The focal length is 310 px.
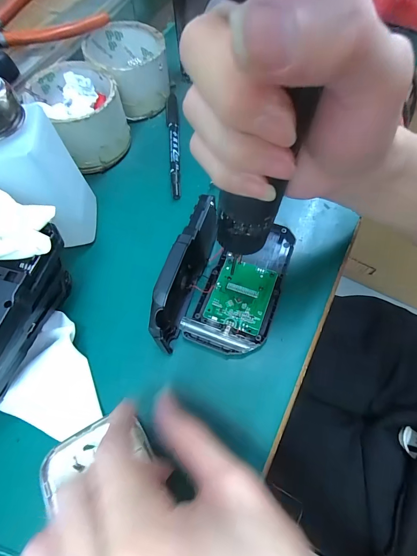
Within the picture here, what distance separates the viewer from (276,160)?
0.125m

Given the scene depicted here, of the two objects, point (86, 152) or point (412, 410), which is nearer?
point (86, 152)

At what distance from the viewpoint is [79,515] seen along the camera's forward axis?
126 mm

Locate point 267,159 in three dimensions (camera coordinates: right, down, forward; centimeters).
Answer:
(2.4, -4.8, 12.5)

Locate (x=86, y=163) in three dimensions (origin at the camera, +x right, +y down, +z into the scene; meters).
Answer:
(-0.118, -0.111, 0.297)

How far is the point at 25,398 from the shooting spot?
0.220m

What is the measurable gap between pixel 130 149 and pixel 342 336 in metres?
0.308

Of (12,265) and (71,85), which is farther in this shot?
(71,85)

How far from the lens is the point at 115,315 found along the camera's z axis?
0.254m

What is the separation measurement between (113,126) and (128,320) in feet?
0.585

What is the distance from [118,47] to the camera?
0.338 metres

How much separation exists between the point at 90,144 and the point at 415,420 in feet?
1.427

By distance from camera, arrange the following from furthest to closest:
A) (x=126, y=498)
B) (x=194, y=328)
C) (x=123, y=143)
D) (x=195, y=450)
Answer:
(x=123, y=143), (x=194, y=328), (x=195, y=450), (x=126, y=498)

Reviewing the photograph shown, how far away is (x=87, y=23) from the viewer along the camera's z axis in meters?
0.296

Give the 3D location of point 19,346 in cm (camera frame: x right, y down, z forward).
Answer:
(-12.8, 4.6, 20.8)

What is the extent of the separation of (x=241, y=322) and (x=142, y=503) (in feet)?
0.453

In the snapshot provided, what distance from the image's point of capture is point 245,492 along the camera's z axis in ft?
0.447

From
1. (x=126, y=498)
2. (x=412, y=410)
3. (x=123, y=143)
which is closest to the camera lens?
(x=126, y=498)

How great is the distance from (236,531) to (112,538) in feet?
0.151

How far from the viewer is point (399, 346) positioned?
1.135 ft

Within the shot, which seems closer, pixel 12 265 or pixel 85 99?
pixel 12 265

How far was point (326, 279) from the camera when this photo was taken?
28.3 centimetres

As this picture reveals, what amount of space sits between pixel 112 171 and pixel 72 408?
22.2cm
